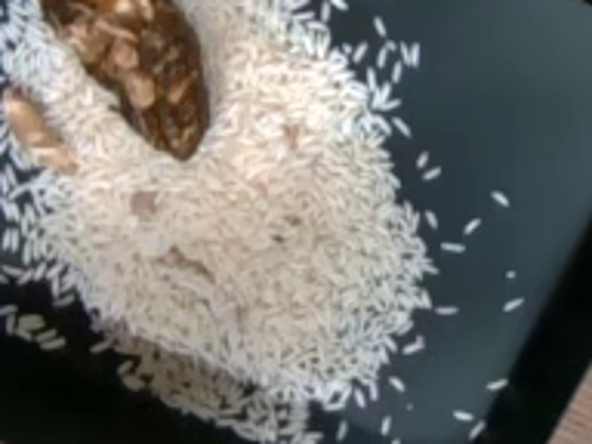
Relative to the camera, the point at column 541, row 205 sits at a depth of 29.5 cm.
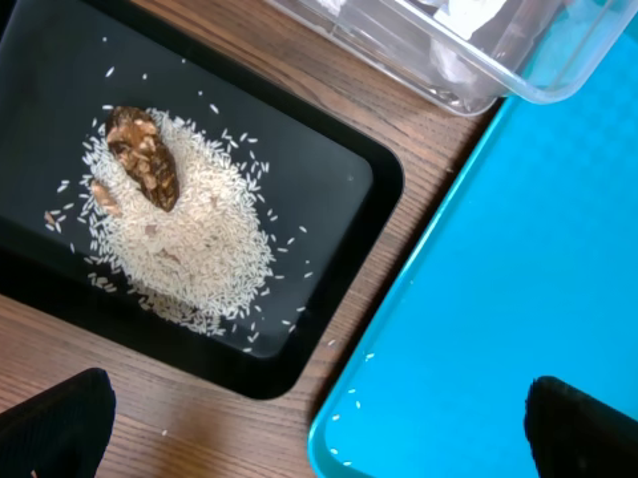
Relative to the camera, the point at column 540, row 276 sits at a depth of 33.2 cm.
